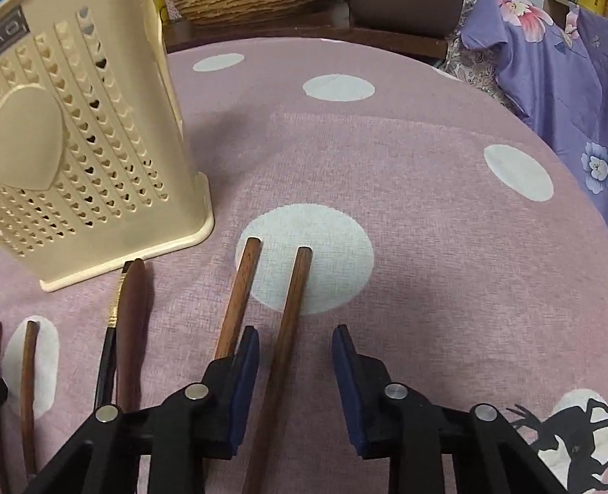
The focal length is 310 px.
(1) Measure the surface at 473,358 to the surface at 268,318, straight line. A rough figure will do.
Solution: Approximately 99 mm
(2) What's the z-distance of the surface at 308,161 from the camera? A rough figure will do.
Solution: Approximately 200 mm
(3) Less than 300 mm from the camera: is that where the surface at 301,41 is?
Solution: No
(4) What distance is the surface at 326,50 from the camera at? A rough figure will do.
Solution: Approximately 345 mm
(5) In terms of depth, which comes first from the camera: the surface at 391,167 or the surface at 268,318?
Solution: The surface at 268,318
